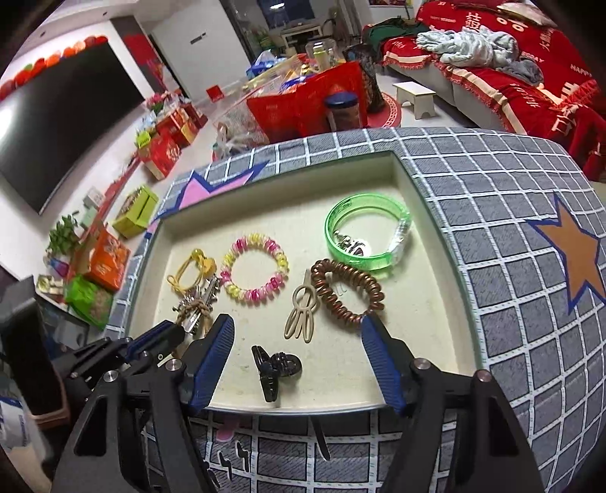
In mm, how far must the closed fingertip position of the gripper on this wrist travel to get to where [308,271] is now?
61

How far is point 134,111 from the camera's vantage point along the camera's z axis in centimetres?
180.4

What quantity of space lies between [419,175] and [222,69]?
4.708m

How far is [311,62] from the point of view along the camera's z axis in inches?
28.30

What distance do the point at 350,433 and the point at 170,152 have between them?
95.68 inches

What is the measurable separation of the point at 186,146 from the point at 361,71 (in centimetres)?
214.2

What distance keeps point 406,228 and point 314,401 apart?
0.148 meters

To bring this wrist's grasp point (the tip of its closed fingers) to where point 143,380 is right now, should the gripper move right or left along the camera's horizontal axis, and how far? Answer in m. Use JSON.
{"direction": "left", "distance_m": 0.060}

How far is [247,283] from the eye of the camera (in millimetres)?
207

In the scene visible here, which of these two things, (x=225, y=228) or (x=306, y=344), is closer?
(x=306, y=344)

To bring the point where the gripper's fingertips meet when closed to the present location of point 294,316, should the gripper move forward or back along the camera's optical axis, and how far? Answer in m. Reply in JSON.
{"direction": "forward", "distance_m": 0.047}

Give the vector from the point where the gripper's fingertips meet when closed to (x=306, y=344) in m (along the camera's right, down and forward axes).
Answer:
(0.006, 0.025, 0.034)

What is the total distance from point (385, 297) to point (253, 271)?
0.117 m

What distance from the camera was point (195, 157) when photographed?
72.01 inches

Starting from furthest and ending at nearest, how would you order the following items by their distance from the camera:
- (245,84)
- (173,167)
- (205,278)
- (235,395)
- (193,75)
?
(193,75) → (173,167) → (245,84) → (205,278) → (235,395)

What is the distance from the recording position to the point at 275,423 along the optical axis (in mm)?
139

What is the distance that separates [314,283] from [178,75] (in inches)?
192.45

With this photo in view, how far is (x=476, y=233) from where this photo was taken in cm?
16.5

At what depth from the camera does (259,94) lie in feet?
1.727

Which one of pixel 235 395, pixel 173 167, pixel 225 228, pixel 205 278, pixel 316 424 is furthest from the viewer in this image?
pixel 173 167

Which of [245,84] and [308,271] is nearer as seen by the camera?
[308,271]

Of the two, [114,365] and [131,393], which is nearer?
[131,393]

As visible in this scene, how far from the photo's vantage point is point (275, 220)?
238 millimetres

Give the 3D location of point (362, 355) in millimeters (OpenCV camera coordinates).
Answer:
(46, 67, 147)

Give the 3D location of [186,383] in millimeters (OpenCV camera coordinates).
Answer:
(-38, 43, 67)

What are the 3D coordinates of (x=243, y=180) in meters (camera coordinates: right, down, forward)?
(-0.075, -0.111, 0.311)

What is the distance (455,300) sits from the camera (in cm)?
12.7
